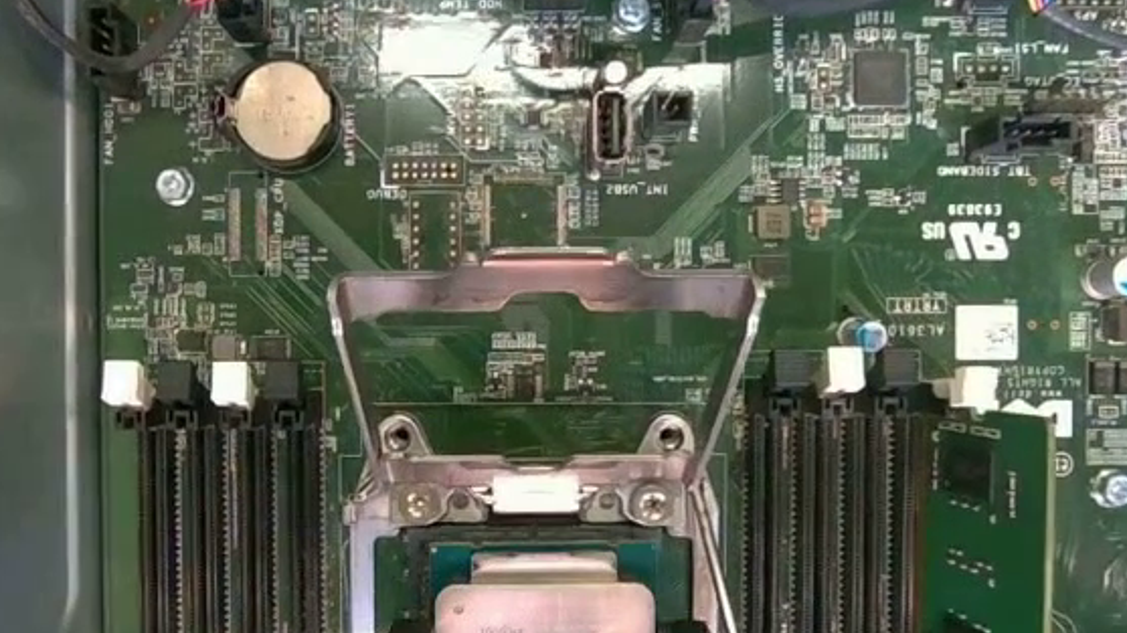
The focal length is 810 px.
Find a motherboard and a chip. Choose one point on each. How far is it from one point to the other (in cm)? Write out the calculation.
Motherboard: pixel (921, 166), depth: about 16.5 cm
Chip: pixel (881, 71), depth: about 16.5 cm
Difference in the image plane: about 2.1 cm
Depth difference = 16.5 - 16.5 = 0.0 cm
Total distance = sqrt(difference in the image plane^2 + depth difference^2) = sqrt(2.1^2 + 0.0^2) = 2.1 cm
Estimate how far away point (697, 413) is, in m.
0.166
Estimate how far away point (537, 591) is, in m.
0.156
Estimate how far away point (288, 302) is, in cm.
16.6
